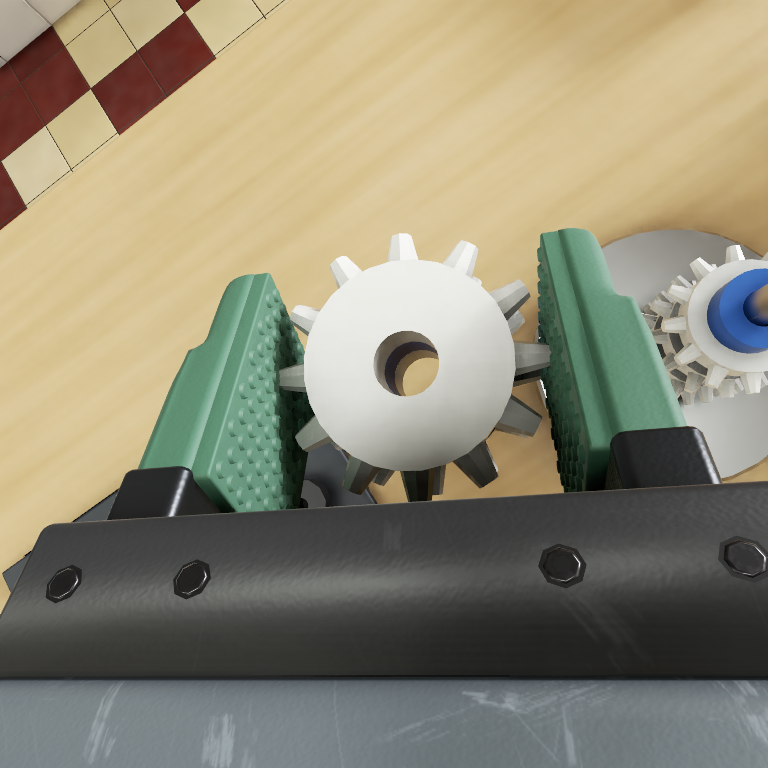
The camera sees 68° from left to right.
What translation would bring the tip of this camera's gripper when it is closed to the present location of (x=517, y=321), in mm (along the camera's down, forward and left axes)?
(0, 5, -25)

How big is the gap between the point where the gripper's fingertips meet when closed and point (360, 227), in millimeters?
245

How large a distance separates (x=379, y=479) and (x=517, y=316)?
0.052 m

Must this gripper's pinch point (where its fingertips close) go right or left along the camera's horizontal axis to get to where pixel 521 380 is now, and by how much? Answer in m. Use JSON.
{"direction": "right", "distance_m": 0.026}

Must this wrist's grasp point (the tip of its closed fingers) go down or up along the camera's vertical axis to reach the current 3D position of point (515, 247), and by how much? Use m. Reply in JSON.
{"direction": "up", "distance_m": 0.067}

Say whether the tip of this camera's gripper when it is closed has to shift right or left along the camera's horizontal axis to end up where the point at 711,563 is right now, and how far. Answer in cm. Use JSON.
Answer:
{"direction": "right", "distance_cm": 2.6}

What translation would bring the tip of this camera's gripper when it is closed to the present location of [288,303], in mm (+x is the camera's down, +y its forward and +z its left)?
(-37, 233, 68)

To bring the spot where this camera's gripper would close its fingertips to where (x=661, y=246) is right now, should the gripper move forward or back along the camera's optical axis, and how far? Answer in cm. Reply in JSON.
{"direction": "forward", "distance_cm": 17.3}

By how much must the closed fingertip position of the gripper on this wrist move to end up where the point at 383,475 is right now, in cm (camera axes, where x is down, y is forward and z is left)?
(3.7, 0.7, 0.7)

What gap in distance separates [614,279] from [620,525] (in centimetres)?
27.4

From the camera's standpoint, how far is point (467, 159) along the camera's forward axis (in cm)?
35.0

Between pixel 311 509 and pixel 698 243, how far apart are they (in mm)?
303

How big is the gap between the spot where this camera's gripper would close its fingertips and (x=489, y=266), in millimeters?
225

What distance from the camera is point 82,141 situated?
4.659ft

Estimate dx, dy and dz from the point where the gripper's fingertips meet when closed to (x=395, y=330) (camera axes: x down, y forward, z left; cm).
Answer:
(0.4, -1.9, 0.5)

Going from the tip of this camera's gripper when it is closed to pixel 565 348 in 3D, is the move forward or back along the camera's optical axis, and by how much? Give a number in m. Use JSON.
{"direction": "back", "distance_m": 0.040}

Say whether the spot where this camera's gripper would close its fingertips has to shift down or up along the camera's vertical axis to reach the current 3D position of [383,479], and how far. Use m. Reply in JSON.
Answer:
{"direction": "down", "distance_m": 0.038}

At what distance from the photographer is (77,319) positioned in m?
0.392

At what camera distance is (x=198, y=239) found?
1.248 ft

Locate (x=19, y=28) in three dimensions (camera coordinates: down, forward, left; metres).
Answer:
(-0.908, 1.439, 0.931)
